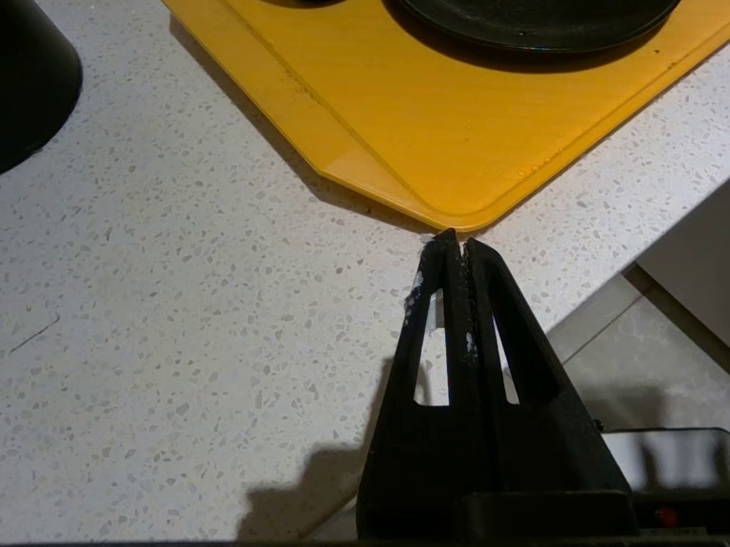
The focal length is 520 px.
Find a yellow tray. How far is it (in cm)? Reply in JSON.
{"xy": [442, 132], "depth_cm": 29.6}
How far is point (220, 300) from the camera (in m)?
0.258
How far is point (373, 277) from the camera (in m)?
0.262
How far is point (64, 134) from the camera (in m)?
0.305
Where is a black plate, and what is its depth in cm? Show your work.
Position in the image: (519, 16)
Edges: (418, 18), (666, 18)
Size in pixels = 666 − 418 = 248 px
True size ≈ 15.4 cm
Depth = focal length × true size / size in pixels = 520 × 15.4 / 248 = 32.3 cm
